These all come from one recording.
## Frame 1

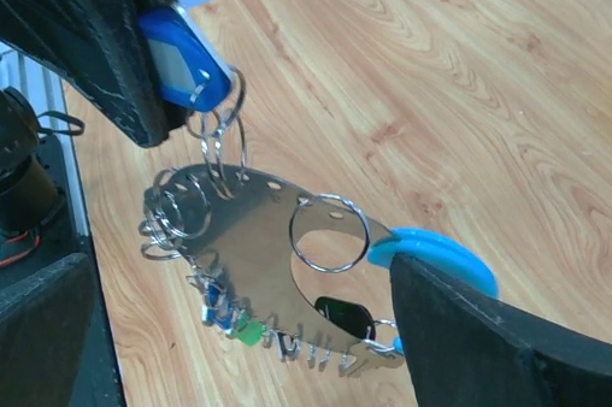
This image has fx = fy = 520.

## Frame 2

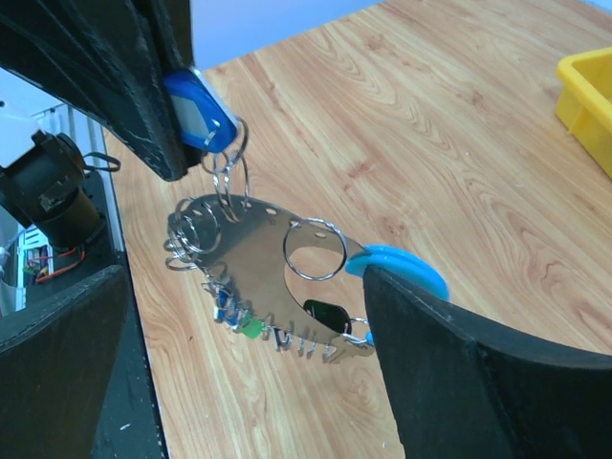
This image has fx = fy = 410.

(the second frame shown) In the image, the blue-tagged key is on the left.
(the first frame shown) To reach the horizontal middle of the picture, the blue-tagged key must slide right.
